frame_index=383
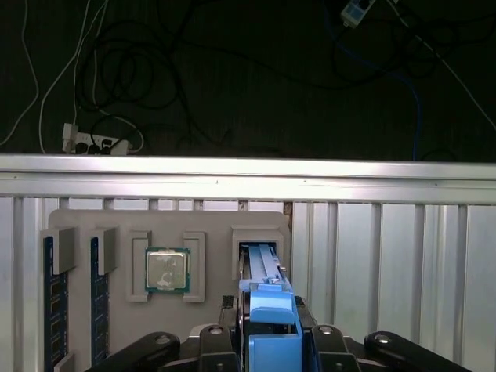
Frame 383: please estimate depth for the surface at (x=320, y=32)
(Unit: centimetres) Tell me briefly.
About 109.7cm.
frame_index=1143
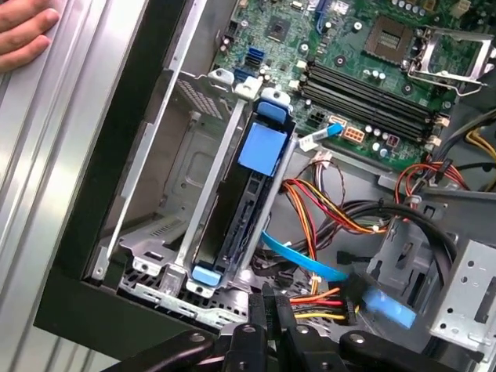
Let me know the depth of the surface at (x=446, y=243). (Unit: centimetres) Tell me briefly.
It's roughly 22.9cm from the lens.
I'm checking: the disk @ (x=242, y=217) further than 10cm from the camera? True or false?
true
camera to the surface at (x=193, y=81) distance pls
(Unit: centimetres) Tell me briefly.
Around 19.1cm.
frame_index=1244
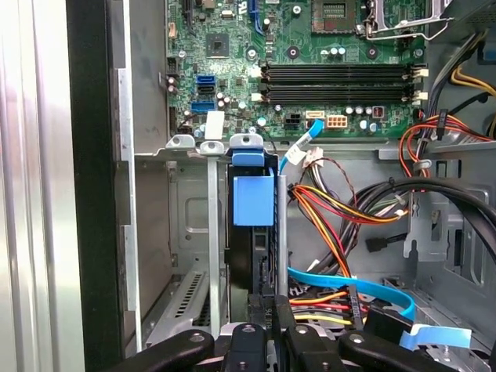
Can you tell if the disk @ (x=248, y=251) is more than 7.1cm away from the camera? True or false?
true
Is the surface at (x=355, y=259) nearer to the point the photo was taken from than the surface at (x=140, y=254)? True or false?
false
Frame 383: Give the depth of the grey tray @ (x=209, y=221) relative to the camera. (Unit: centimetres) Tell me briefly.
The depth is 26.6cm.
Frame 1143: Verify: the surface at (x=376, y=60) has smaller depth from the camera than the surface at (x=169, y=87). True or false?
false
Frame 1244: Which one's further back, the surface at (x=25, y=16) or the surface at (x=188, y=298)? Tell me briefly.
The surface at (x=25, y=16) lies farther out.
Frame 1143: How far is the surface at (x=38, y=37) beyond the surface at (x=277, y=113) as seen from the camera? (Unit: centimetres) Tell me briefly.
About 15.7cm.
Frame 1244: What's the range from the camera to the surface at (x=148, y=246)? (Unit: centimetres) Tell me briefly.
24.3cm or so.
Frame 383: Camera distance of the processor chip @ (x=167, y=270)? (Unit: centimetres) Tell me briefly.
Depth: 25.3cm.
